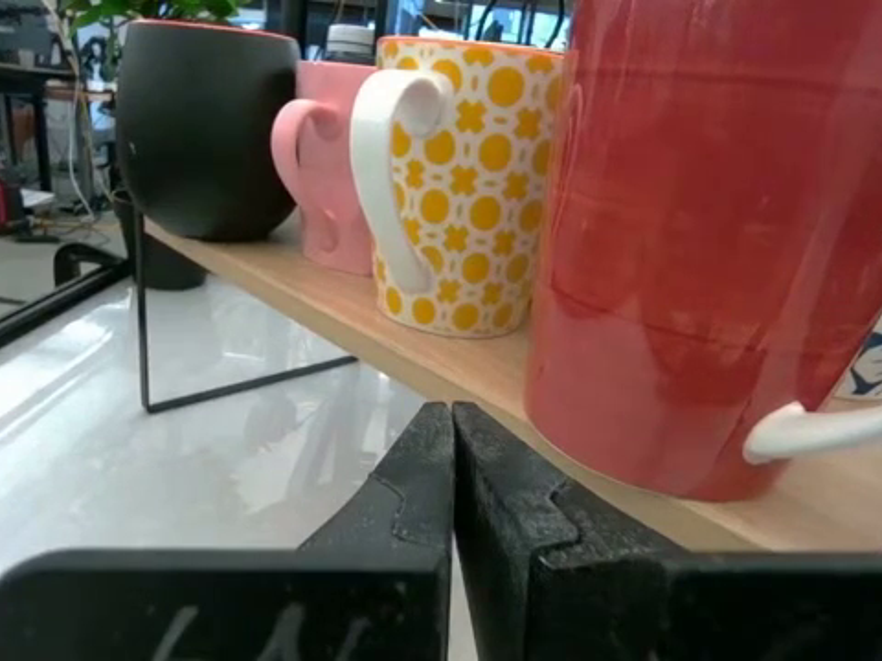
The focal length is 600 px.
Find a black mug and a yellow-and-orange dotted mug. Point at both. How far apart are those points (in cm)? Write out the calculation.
Black mug: at (208, 74), depth: about 28.3 cm
Yellow-and-orange dotted mug: at (456, 101), depth: about 19.4 cm
Difference in the image plane: about 12.0 cm
Depth difference = 28.3 - 19.4 = 8.9 cm
Total distance = sqrt(difference in the image plane^2 + depth difference^2) = sqrt(12.0^2 + 8.9^2) = 14.9 cm
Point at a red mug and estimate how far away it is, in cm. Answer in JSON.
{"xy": [767, 125], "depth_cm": 11.4}
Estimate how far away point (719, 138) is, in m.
0.119
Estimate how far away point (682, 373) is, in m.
0.141
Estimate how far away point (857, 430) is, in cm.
12.2
